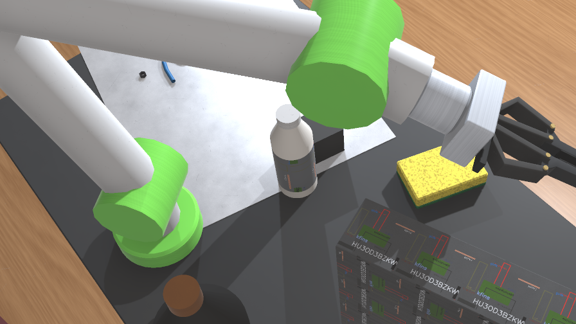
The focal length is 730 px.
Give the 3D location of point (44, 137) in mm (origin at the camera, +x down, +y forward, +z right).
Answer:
(-37, 1098, -365)

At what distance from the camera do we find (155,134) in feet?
3.545

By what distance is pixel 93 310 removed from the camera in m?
1.897

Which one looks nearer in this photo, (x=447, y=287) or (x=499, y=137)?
(x=447, y=287)

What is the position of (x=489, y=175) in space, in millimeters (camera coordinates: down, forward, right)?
(18, 989, 272)

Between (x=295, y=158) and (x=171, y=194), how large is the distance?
15.9cm

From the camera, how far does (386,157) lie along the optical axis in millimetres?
1021

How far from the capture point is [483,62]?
225.4cm

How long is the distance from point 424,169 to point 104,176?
41.5 cm

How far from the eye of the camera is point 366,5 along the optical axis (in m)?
0.631

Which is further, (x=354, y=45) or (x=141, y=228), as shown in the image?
(x=141, y=228)

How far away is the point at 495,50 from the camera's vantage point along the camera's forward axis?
2.278m

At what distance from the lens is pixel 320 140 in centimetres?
98.6

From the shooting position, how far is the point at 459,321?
2.004 ft

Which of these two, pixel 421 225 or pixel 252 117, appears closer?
pixel 421 225

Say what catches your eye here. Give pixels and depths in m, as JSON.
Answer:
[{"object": "bottle", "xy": [293, 153], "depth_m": 0.909}, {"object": "sponge", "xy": [436, 177], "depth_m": 0.964}]

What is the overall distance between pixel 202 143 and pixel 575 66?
154.1 centimetres

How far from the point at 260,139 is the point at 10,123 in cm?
38.9
